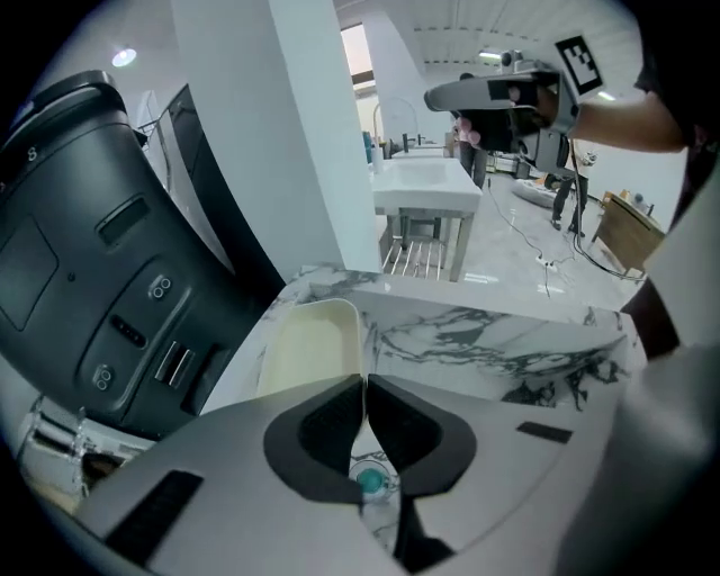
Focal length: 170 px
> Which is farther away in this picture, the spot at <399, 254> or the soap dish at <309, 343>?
The spot at <399, 254>
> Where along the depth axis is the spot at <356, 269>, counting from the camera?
38.5 cm
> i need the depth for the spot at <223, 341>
38.1 cm
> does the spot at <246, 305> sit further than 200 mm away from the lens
Yes
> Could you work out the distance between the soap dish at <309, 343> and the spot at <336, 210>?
22.7 cm
